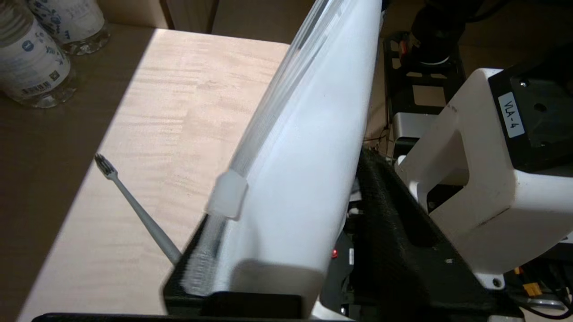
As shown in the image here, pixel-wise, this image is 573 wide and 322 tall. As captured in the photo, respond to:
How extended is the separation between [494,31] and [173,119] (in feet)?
6.21

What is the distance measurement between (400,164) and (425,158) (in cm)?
9.1

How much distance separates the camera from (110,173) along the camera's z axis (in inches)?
11.27

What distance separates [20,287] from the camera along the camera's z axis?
0.24 meters

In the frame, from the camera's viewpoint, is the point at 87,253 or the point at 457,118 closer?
the point at 87,253

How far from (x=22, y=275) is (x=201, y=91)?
0.786ft

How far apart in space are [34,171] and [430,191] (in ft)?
1.64

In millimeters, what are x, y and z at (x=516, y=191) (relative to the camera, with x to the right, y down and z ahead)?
(167, 18, 211)

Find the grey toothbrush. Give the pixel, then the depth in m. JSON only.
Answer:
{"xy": [139, 210], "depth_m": 0.274}

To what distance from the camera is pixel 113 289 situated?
0.800 feet

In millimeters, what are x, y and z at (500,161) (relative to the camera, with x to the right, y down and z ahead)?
(168, -4, 228)

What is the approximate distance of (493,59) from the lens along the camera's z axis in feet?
4.88

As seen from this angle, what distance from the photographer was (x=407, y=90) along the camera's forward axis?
546mm

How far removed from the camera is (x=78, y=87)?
337 millimetres

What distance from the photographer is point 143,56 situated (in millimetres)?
365

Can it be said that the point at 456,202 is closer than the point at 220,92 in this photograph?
Yes

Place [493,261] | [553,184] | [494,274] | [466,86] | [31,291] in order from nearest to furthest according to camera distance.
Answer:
[553,184]
[31,291]
[466,86]
[493,261]
[494,274]

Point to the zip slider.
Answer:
(227, 195)

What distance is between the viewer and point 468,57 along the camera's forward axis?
1481mm
